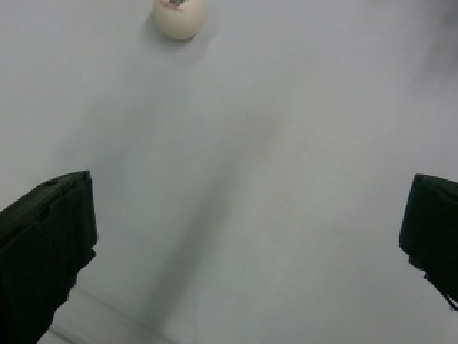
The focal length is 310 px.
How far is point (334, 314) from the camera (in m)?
0.227
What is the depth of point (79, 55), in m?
0.252
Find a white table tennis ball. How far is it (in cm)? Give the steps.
Location: (179, 25)
Endpoints: (155, 20), (203, 20)
Size in pixels = 203 − 155 = 48 px
Real size ≈ 3.6 cm
Distance from the camera = focal length × real size / size in pixels = 310 × 3.6 / 48 = 23.2 cm
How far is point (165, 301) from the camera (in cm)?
22.4
